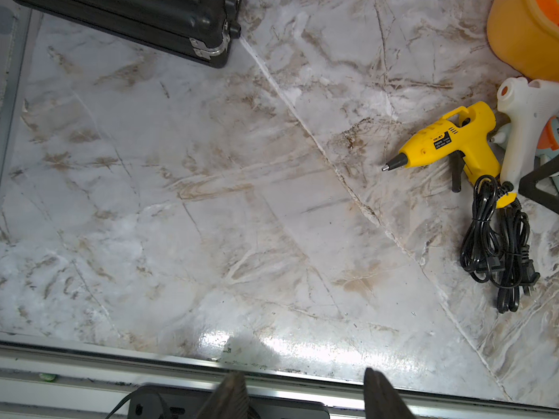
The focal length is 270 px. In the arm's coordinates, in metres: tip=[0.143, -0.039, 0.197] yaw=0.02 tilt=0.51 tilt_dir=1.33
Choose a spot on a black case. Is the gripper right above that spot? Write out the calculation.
Black case: pixel (182, 21)
Going straight down, the gripper lands at: (281, 290)
Offset right in the picture ≈ -0.083 m
Offset up in the picture ≈ 0.222 m
Picture right, in the arm's axes = (cos(yaw), sin(yaw)) = (cos(0.02), sin(0.02)) = (1.000, 0.020)
Picture up, in the arm's axes = (-sin(yaw), cos(yaw)) = (-0.020, 1.000)
Move = offset right × picture right + offset up × picture up = -0.083 × (1.000, 0.020) + 0.222 × (-0.020, 1.000) = (-0.087, 0.220) m
Goal = tip + move = (0.143, -0.039) + (-0.087, 0.220) = (0.056, 0.181) m
Length of the move = √((-0.087)² + 0.220²) = 0.237 m
Lined up (within 0.02 m)? 0.237 ≥ 0.02, so no
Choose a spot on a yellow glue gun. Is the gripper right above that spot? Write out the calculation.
Yellow glue gun: pixel (444, 138)
Going straight down, the gripper lands at: (281, 290)
Offset right in the picture ≈ 0.169 m
Offset up in the picture ≈ 0.149 m
Picture right, in the arm's axes = (cos(yaw), sin(yaw)) = (cos(0.02), sin(0.02)) = (1.000, 0.020)
Picture up, in the arm's axes = (-sin(yaw), cos(yaw)) = (-0.020, 1.000)
Move = offset right × picture right + offset up × picture up = 0.169 × (1.000, 0.020) + 0.149 × (-0.020, 1.000) = (0.166, 0.152) m
Goal = tip + move = (0.143, -0.039) + (0.166, 0.152) = (0.309, 0.113) m
Length of the move = √(0.166² + 0.152²) = 0.225 m
Lined up (within 0.02 m)? 0.225 ≥ 0.02, so no
